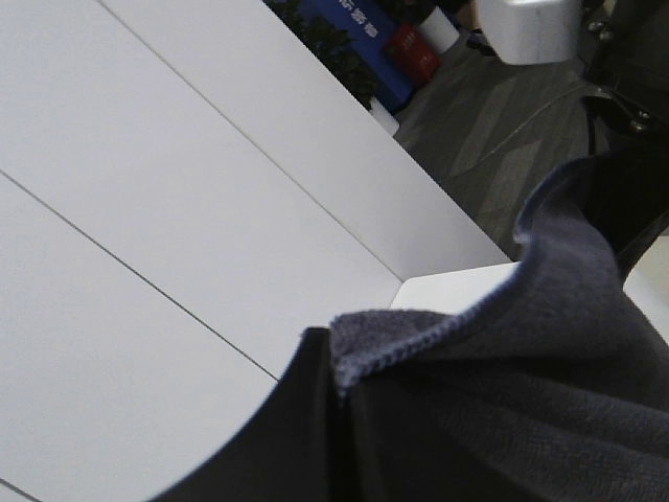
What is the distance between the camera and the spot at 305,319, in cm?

124.1 centimetres or so.

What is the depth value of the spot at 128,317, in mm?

It's roughly 1015 millimetres from the lens.

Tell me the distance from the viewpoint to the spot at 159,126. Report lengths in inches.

Looks like 44.1 inches.

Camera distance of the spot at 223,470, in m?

0.065 metres, roughly.

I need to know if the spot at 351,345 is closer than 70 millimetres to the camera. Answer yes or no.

No.

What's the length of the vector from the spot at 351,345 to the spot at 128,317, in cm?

100.7 centimetres or so.

